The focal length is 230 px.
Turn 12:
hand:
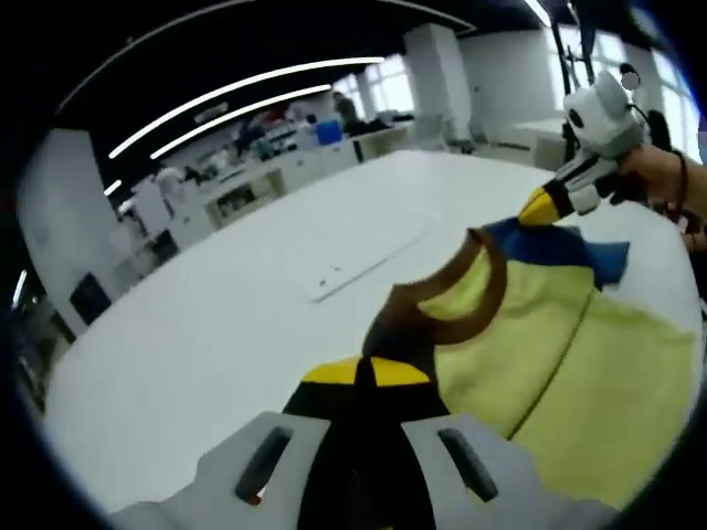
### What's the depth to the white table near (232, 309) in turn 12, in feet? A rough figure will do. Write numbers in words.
one foot

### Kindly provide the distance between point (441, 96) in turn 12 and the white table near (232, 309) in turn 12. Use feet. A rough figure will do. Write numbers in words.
fifteen feet

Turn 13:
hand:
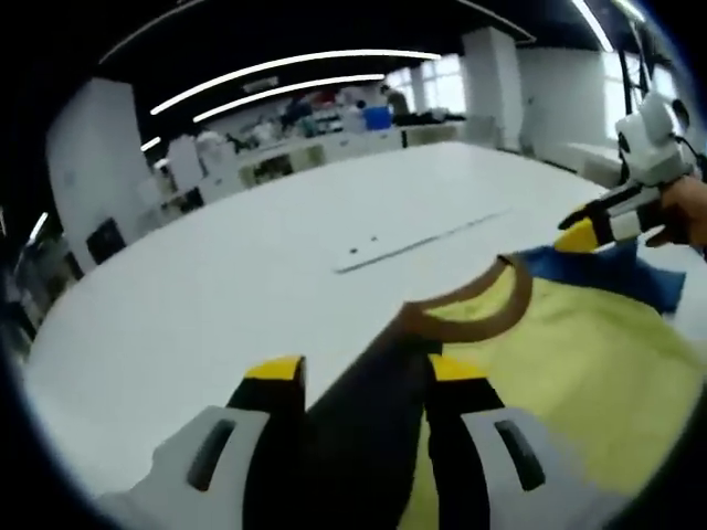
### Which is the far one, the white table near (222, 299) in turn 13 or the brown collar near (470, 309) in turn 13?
the white table

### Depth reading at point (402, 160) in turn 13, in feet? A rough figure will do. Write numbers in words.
two feet

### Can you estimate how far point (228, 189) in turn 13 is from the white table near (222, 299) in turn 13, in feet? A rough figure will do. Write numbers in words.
six feet

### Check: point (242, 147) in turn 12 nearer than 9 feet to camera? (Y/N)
N

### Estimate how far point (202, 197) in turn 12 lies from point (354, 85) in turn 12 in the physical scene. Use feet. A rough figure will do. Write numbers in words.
seventeen feet

